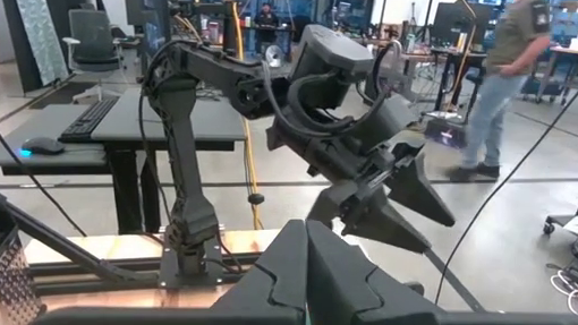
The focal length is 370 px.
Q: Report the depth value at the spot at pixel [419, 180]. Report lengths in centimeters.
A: Around 39.5 cm
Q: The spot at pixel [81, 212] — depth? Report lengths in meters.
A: Around 2.389 m
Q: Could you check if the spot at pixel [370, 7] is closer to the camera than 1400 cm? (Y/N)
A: Y
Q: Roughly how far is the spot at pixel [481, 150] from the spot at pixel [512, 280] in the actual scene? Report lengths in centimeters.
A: Around 165.5 cm
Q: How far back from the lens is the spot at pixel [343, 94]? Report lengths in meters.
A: Around 0.376 m
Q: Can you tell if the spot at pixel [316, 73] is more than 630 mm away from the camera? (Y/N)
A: N
